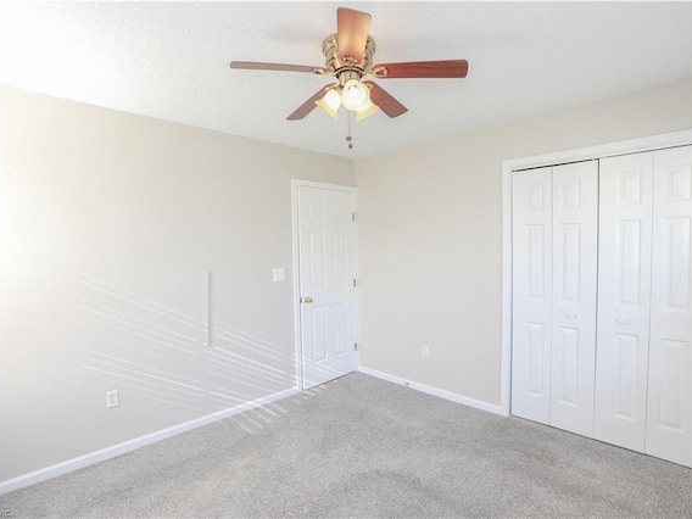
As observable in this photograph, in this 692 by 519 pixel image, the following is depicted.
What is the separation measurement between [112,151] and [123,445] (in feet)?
6.77

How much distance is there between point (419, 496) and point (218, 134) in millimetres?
2986

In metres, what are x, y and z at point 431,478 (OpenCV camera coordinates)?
(0.53, 1.34, 2.22)

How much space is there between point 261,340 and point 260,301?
356 mm

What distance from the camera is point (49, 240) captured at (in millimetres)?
2356

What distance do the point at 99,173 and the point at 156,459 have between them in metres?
1.99

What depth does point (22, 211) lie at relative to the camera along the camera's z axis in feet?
7.44

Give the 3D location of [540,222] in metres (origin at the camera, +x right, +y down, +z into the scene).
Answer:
(1.50, -0.29, 2.76)

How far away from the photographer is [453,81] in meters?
2.17

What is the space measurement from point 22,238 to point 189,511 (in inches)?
73.9

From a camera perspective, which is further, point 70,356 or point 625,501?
point 70,356

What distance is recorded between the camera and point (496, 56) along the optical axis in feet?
6.16

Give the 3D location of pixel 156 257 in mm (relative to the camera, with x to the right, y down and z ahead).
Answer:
(-1410, -15, 2774)

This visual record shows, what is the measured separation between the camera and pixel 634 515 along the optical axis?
185cm

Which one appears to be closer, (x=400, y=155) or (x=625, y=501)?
(x=625, y=501)

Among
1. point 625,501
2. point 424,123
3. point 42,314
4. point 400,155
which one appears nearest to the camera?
point 625,501

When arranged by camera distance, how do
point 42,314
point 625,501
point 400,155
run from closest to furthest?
point 625,501, point 42,314, point 400,155

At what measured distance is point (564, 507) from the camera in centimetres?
193

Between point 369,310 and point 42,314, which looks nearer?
point 42,314

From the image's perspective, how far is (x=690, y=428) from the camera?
219 centimetres

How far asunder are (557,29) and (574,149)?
3.79 feet

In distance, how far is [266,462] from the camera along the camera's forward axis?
2.46 metres

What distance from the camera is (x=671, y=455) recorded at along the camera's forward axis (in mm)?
2259
